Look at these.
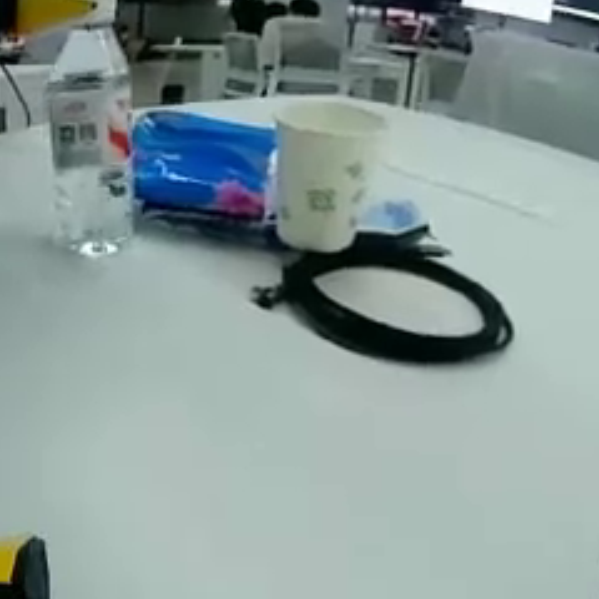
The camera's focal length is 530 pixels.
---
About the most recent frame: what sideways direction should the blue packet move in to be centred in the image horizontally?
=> right
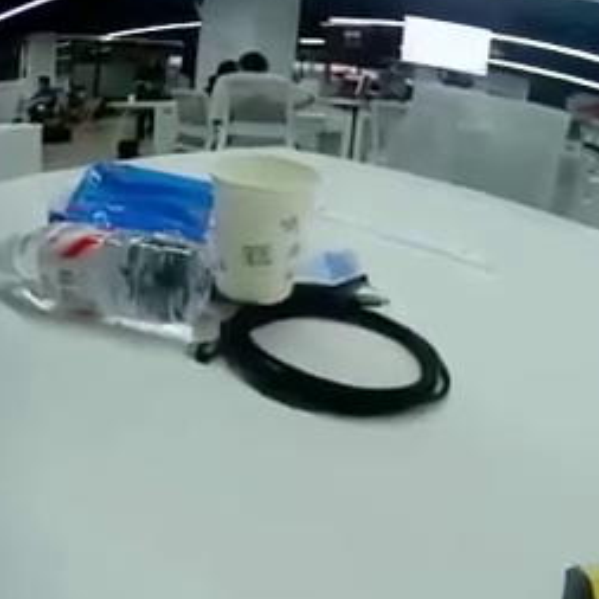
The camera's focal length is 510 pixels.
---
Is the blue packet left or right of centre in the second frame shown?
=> left
